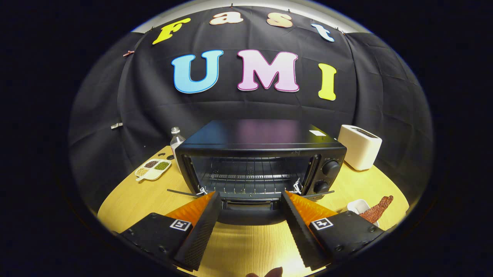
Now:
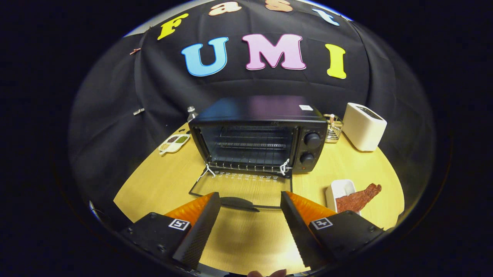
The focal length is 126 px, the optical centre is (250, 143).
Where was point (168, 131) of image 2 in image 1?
[146, 154]
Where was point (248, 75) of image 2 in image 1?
[238, 97]
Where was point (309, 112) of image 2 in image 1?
[324, 138]
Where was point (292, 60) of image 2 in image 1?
[286, 81]
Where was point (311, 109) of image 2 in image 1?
[323, 134]
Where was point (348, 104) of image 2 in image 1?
[342, 126]
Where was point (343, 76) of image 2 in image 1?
[333, 97]
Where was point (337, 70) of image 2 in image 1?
[328, 91]
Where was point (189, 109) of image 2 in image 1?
[173, 130]
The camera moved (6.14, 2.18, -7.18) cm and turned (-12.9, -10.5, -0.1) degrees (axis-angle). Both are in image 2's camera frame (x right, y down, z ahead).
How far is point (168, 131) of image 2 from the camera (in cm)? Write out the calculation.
Match in image 1: (146, 154)
Lens distortion: too large to triangulate
Depth by eye ≈ 88.5 cm
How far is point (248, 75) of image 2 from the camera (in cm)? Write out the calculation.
Match in image 1: (238, 97)
Lens distortion: too large to triangulate
Depth by eye ≈ 64.5 cm
